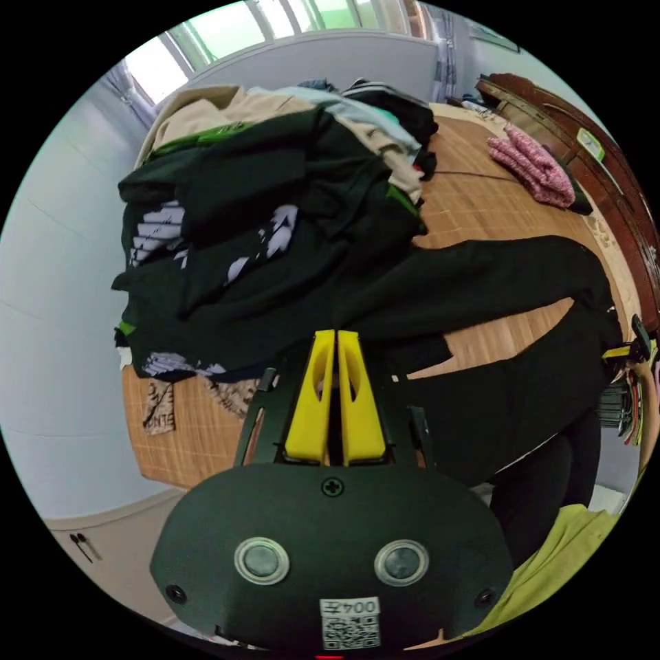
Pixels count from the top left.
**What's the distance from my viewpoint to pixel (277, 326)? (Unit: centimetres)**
Depth: 26.2 cm.

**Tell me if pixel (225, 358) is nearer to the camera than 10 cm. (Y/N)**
N

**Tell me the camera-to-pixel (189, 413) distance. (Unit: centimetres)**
It's about 35.6 cm away.

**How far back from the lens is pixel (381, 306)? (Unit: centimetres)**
It's roughly 27.6 cm from the lens.

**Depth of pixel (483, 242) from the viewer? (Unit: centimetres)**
Its depth is about 33.0 cm.

